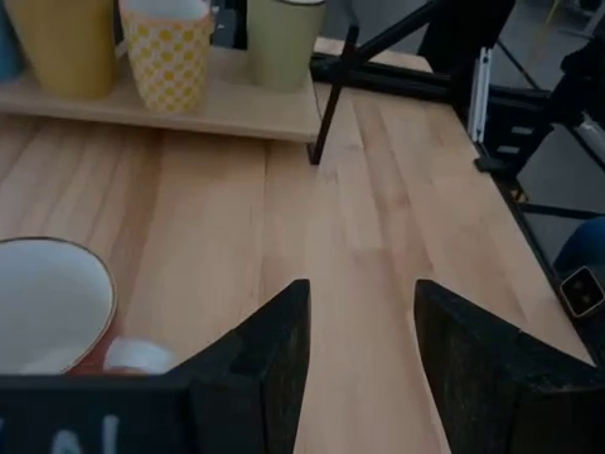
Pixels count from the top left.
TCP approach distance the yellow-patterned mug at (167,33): 12.9 in.
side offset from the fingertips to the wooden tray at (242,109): Left by 4.8 in.
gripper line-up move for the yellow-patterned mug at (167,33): Left by 6.6 in, then up by 4.0 in.
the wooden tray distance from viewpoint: 19.6 in.
